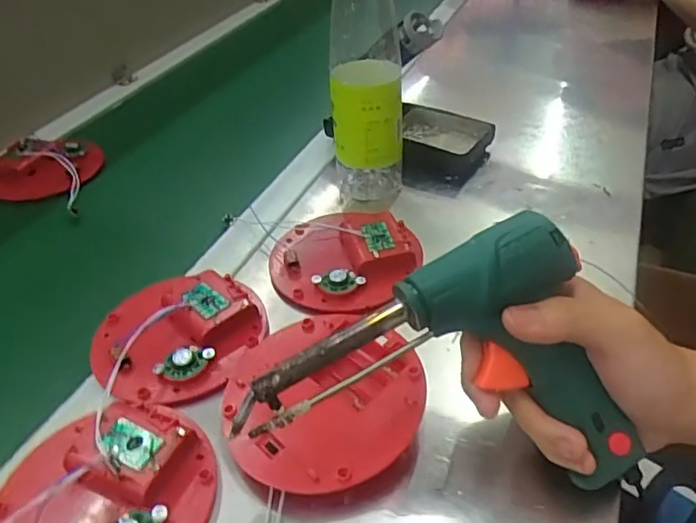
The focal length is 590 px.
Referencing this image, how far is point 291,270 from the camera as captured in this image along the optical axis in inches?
18.45

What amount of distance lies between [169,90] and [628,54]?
32.85 inches

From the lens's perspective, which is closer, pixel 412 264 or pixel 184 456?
pixel 184 456

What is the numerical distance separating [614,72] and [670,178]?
227mm

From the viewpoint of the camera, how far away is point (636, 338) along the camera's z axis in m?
0.28

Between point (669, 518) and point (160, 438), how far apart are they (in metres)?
0.38

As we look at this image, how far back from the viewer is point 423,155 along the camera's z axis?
57.8cm

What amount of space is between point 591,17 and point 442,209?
0.64 meters

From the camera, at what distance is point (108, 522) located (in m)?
0.33

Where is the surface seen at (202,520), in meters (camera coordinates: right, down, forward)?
(-0.079, 0.139, 0.315)

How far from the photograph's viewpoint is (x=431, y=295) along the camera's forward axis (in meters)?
0.29

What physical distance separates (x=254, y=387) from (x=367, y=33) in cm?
37.7

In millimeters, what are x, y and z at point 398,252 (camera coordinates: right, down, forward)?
(39, -7, 455)

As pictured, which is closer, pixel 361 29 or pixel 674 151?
pixel 361 29

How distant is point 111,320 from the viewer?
444 millimetres

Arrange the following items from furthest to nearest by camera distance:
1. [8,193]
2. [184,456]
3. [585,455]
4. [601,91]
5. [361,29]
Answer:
[601,91], [8,193], [361,29], [184,456], [585,455]

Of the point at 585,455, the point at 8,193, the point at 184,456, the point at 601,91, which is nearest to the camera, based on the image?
the point at 585,455

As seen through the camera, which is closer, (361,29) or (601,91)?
(361,29)

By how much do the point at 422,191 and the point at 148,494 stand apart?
37.1 cm

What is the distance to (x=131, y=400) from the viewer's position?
0.38m

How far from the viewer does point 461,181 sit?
0.57 metres

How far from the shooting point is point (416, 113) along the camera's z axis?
64.3cm

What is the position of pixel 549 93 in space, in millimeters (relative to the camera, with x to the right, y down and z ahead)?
(905, -754, 2634)
